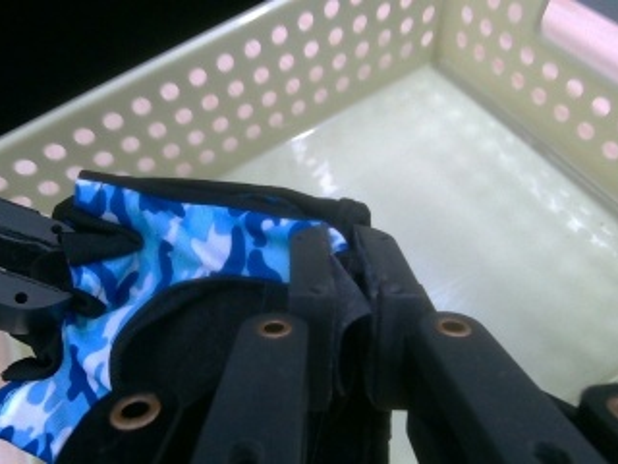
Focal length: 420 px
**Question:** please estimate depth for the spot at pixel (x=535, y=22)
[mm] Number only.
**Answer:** 203

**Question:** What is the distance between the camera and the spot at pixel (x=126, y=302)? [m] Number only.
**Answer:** 0.10

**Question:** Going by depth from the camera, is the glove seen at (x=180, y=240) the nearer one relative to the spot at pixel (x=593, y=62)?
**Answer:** yes

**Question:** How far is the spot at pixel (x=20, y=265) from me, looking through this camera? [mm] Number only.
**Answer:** 114

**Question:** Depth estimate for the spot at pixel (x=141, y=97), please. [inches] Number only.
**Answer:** 8

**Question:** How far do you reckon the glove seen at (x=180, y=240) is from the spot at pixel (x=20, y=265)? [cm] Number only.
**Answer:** 5

